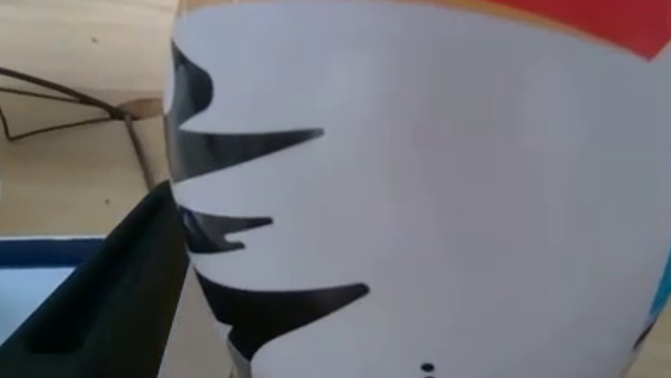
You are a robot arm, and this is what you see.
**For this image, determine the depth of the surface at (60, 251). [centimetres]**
16.0 cm.

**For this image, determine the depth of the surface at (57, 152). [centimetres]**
36.8 cm.

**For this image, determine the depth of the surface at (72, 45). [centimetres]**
48.7 cm.

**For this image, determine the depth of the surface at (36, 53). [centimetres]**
50.1 cm.

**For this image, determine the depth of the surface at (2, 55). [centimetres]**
51.2 cm.

